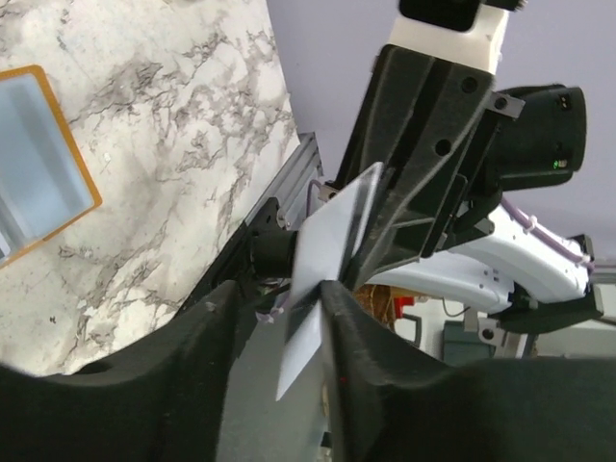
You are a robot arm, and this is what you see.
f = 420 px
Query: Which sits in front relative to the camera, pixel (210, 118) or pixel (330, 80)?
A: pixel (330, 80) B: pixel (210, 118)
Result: B: pixel (210, 118)
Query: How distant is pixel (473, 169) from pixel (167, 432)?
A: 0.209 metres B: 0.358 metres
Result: A: 0.209 metres
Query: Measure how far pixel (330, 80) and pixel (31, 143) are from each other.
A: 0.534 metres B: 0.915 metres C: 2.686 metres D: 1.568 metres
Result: A: 0.534 metres
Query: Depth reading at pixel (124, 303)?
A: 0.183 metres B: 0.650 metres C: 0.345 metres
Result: C: 0.345 metres
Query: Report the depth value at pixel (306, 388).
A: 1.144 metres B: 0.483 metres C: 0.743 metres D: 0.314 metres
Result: C: 0.743 metres
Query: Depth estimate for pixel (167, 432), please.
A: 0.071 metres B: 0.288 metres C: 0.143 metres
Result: A: 0.071 metres
